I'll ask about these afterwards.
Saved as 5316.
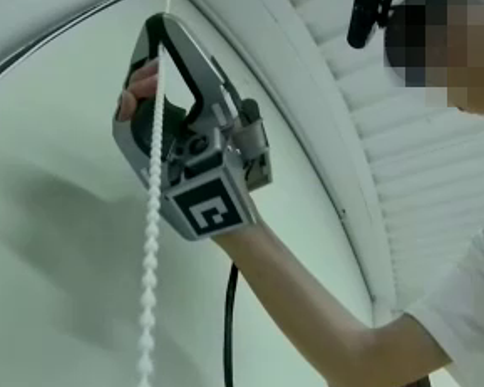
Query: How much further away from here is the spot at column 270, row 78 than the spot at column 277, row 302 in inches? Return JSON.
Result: {"estimate_in": 36.1}
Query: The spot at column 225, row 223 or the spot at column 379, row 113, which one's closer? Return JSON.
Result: {"estimate": "spot at column 225, row 223"}
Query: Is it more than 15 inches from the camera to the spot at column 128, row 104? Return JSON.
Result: {"estimate": false}
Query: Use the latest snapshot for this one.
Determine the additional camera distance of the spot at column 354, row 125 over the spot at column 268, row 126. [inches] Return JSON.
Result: {"estimate_in": 21.8}
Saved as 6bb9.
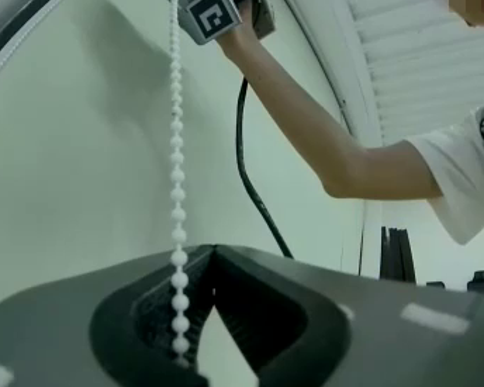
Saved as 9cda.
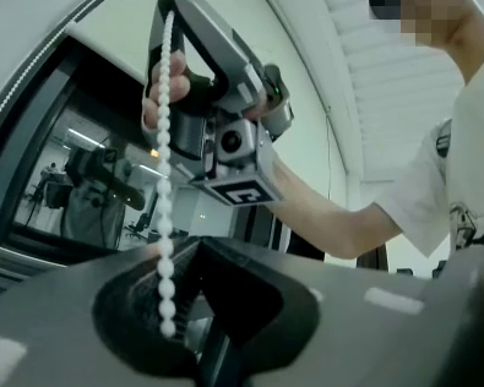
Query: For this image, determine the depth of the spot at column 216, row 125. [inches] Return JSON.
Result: {"estimate_in": 6.1}
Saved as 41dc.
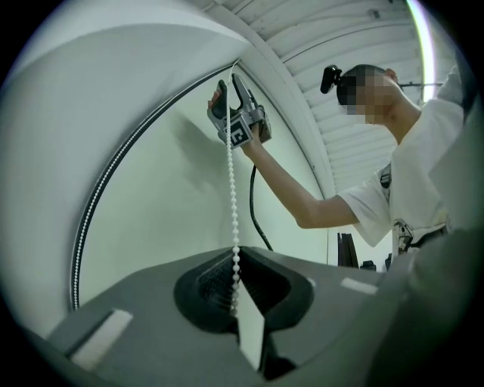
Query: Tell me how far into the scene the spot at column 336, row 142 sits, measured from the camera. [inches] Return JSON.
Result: {"estimate_in": 51.4}
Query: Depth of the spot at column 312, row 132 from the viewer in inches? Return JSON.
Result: {"estimate_in": 44.0}
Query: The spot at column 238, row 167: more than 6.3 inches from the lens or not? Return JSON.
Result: {"estimate": true}
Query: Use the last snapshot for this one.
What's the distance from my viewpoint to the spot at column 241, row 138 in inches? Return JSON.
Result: {"estimate_in": 9.3}
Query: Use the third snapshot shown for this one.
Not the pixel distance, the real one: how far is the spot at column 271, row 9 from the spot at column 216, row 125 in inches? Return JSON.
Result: {"estimate_in": 45.8}
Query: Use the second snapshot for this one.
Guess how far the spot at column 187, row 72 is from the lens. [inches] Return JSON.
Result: {"estimate_in": 11.5}
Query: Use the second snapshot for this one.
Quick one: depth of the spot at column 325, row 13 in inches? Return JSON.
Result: {"estimate_in": 35.8}
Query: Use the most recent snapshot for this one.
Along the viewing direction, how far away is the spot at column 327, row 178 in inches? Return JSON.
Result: {"estimate_in": 69.0}
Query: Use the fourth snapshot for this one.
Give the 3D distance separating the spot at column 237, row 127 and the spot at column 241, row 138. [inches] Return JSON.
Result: {"estimate_in": 1.0}
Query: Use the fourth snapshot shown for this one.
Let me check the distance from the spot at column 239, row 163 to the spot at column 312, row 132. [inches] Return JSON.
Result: {"estimate_in": 50.5}
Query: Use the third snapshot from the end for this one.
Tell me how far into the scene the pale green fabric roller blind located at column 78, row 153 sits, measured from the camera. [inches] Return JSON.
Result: {"estimate_in": 7.2}
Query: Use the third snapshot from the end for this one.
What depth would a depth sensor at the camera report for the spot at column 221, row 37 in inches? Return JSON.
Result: {"estimate_in": 9.0}
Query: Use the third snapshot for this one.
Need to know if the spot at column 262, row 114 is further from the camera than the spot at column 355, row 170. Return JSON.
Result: {"estimate": false}
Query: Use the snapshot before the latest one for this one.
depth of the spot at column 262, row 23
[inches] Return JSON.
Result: {"estimate_in": 24.5}
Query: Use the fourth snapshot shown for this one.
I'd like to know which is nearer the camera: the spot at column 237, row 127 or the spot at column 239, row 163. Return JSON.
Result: {"estimate": "spot at column 237, row 127"}
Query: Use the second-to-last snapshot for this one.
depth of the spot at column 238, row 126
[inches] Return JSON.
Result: {"estimate_in": 5.4}
